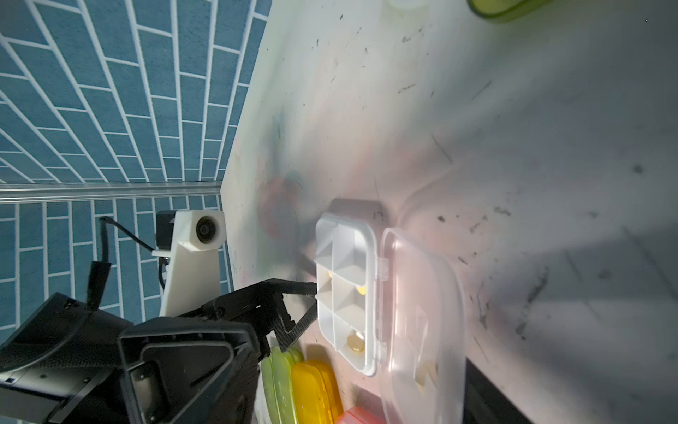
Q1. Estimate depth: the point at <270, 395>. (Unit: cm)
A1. 34.1 centimetres

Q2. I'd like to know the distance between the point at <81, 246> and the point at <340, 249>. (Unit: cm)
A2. 73.3 centimetres

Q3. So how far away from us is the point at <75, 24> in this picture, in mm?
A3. 275 millimetres

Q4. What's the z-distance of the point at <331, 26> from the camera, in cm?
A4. 17.2 centimetres

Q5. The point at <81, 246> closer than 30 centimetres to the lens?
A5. no

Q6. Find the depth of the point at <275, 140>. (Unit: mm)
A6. 288 millimetres

